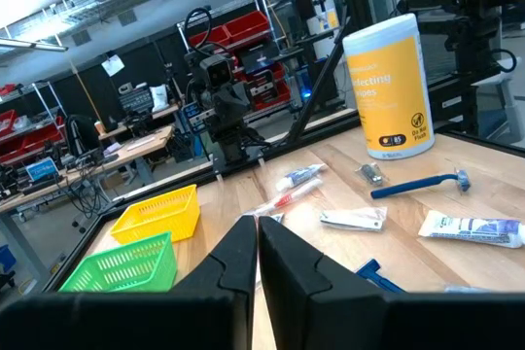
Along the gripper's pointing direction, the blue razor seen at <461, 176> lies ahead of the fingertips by 0.269 metres.
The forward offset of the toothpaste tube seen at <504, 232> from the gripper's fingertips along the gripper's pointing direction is 0.156 metres.
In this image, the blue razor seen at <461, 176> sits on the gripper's right.
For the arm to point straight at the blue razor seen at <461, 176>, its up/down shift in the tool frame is 0.075 metres down.
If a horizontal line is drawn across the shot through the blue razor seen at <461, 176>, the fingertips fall below it.
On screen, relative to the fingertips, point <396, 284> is lower.
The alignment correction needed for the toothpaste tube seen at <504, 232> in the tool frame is 0.242 metres right and 0.090 metres down.
